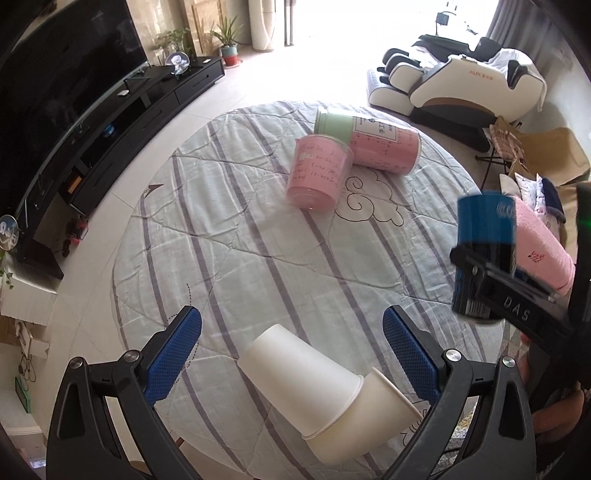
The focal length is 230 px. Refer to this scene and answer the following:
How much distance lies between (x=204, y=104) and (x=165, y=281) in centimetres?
166.8

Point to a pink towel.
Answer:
[543, 251]

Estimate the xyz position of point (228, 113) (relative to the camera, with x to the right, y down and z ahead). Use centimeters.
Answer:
(-10.1, -21.2, 32.1)

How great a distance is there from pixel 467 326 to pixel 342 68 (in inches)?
88.89

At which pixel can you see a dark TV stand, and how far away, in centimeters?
[122,111], 92.2 centimeters

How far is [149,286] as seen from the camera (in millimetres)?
218

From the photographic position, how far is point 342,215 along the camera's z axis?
255 mm

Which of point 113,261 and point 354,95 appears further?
point 354,95

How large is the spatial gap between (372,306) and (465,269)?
102 mm

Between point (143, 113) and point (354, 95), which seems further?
point (354, 95)

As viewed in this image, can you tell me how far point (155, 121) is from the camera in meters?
1.196

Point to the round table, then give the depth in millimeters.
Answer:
[229,259], 234 millimeters

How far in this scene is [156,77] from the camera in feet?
3.265

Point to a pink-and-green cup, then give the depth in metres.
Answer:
(369,142), 0.233 metres

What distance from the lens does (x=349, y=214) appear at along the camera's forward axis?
0.838 ft

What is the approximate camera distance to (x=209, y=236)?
9.57 inches

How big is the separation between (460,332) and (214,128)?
1.450ft

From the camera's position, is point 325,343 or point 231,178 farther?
point 231,178

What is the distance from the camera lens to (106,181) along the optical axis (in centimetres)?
105.6

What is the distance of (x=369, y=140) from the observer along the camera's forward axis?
0.761 ft

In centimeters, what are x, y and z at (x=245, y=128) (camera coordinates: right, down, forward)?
(-6.6, -17.0, 30.4)

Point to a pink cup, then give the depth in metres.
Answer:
(320, 172), 0.214 metres

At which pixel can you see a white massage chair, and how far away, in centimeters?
(454, 85), 87.9 centimeters
